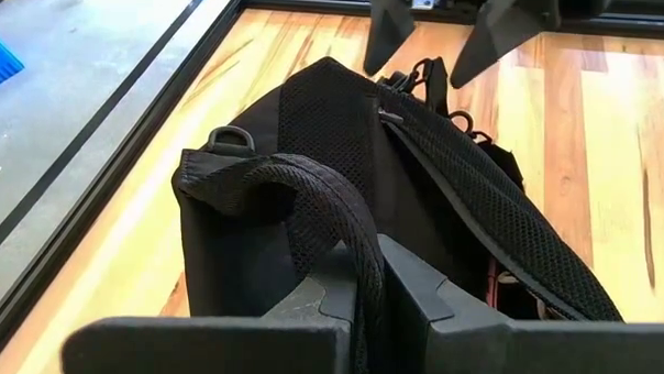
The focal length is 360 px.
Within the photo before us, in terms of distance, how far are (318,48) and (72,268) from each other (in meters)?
0.47

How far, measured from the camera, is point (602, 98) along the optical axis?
0.49 meters

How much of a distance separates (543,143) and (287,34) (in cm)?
44.7

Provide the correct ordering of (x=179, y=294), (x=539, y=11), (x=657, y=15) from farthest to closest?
(x=657, y=15) > (x=179, y=294) > (x=539, y=11)

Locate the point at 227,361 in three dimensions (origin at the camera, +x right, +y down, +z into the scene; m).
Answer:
(-0.010, 0.017, 0.035)

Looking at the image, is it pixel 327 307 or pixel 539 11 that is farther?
pixel 539 11

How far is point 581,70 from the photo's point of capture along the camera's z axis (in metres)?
0.52

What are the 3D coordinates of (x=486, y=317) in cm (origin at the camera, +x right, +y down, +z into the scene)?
(2.5, 2.2, 5.8)

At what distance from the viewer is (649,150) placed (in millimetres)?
436

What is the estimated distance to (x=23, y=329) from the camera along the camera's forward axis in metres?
0.38

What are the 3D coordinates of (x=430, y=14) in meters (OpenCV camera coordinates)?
(0.165, -0.289, 0.597)

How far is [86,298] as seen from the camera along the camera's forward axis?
39.1 centimetres

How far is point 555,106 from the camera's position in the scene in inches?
19.28

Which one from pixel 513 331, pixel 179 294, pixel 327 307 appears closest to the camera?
pixel 513 331

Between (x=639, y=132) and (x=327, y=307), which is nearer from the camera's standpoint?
(x=327, y=307)

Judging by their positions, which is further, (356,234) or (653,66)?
(653,66)

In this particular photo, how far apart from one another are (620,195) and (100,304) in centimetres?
60.0

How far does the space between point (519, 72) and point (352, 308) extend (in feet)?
1.90

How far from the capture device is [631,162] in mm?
429

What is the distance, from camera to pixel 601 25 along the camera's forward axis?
0.56m

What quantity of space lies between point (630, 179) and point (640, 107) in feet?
0.42

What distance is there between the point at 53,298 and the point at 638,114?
29.87 inches

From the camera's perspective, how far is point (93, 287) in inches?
15.64
